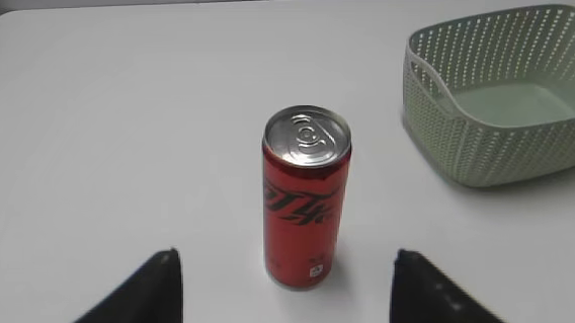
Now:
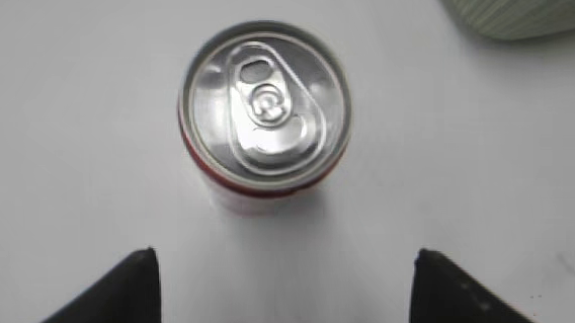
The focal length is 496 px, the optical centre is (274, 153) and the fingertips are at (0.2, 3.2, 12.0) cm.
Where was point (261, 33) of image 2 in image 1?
[305, 110]
